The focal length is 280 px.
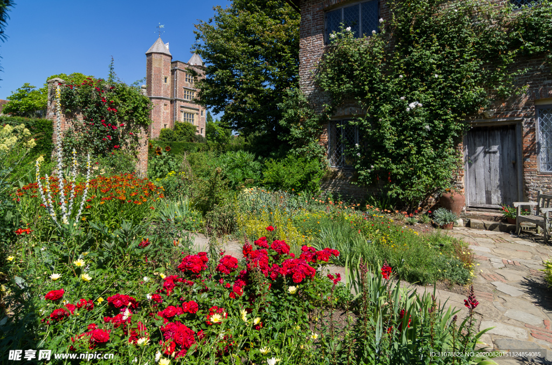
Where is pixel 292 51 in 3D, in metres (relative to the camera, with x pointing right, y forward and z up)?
(0.68, 11.62, 5.43)

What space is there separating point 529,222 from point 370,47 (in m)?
5.61

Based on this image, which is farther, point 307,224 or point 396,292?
point 307,224

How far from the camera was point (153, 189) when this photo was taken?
14.9 ft

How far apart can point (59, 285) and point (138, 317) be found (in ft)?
3.22

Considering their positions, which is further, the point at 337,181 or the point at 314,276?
the point at 337,181

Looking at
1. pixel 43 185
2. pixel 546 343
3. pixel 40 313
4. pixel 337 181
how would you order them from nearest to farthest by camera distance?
pixel 40 313 → pixel 546 343 → pixel 43 185 → pixel 337 181

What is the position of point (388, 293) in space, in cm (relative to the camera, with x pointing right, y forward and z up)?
(85, 213, -84)

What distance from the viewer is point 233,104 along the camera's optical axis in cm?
1177

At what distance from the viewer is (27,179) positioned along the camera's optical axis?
19.0 feet

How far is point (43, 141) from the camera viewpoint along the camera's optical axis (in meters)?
11.3

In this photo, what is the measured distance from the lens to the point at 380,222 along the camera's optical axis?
16.5 ft

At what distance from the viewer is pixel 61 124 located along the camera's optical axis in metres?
8.01

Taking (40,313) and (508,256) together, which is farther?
(508,256)

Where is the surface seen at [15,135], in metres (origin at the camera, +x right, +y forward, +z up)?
(-6.87, 7.40, 1.24)

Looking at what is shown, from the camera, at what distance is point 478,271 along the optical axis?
3889 millimetres

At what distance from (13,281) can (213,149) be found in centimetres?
1101

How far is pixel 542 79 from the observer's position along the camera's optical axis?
19.7 feet

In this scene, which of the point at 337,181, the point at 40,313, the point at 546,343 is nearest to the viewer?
the point at 40,313

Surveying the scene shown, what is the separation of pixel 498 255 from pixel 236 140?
44.1 feet

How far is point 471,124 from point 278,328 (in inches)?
279

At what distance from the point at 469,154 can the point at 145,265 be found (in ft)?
24.4

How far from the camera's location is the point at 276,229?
14.8 ft
